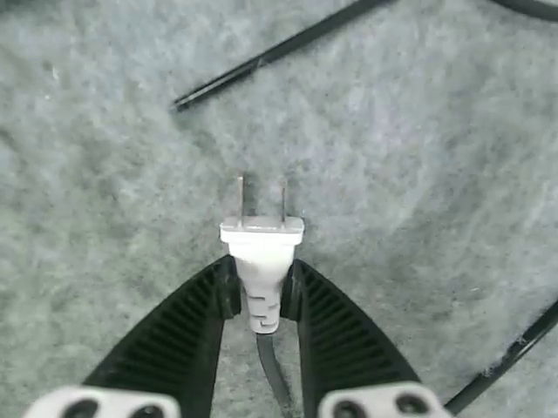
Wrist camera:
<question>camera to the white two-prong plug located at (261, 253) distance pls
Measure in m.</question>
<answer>0.116 m</answer>
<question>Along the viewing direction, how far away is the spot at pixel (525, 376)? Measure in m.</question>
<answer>0.171 m</answer>
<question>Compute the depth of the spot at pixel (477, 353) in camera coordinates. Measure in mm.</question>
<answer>161 mm</answer>
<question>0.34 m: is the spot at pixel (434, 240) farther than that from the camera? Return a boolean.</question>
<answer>false</answer>
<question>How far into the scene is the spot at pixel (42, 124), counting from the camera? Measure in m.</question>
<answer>0.108 m</answer>
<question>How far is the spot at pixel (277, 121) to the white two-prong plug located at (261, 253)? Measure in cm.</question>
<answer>3.9 cm</answer>
